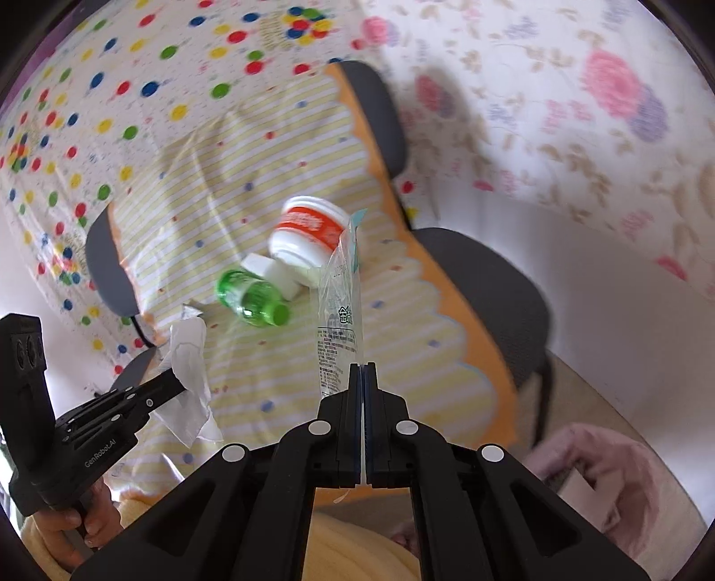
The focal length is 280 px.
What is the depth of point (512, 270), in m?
0.284
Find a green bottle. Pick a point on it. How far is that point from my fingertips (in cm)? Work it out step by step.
Where the fingertips would meet: at (362, 380), depth ≈ 12.9 cm
Green bottle: at (251, 297), depth ≈ 35.1 cm
Forward = object depth - fingertip depth = 35.1 - 12.9 = 22.2 cm
Right of the fingertips ≈ -14.7 cm
Down from the fingertips ≈ -4.5 cm
Total distance = √(forward² + right² + down²) = √(22.2² + (-14.7)² + (-4.5)²) = 27.0 cm
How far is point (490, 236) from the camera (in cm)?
69.5
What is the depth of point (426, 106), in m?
0.604
